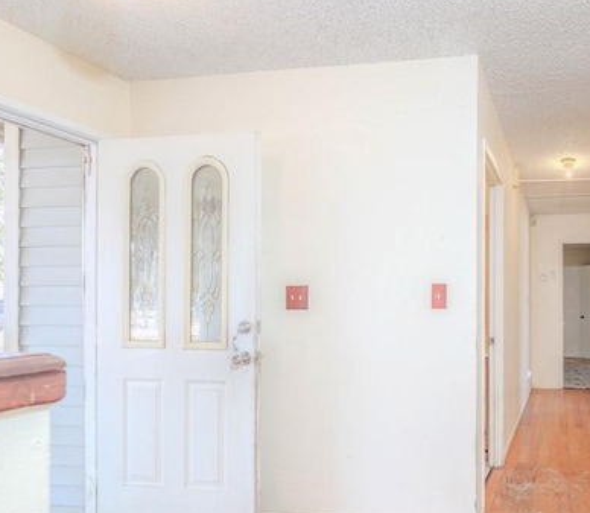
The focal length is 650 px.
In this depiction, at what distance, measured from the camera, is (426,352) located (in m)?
3.14

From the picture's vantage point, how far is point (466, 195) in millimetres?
3141

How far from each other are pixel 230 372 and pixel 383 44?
5.62ft

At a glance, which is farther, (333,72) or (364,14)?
(333,72)

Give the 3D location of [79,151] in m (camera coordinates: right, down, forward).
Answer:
(-1.16, -0.56, 3.70)

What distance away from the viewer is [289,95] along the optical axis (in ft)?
11.5

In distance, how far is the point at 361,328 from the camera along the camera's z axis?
3.26 metres

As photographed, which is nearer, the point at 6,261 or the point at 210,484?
the point at 210,484

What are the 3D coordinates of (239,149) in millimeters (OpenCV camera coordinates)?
(-264, -513, 3252)

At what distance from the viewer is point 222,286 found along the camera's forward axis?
3.23 metres

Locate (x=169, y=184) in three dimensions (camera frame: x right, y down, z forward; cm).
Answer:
(-62, -35, 337)

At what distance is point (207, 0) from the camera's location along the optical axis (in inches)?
108

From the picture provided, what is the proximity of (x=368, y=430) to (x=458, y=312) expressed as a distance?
74 centimetres

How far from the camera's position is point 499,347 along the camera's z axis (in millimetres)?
4602

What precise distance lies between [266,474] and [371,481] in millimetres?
565

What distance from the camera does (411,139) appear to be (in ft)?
10.7

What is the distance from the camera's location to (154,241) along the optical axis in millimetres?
3414

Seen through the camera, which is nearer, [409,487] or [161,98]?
[409,487]

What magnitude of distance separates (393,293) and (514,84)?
140cm

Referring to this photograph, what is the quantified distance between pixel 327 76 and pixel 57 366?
119 inches

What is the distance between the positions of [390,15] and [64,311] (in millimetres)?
2321
